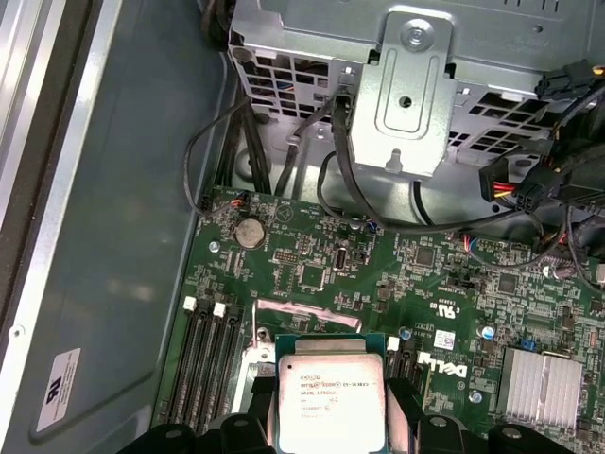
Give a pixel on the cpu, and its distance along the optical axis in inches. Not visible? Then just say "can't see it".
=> [331, 402], 5.9 in
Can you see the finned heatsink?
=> yes
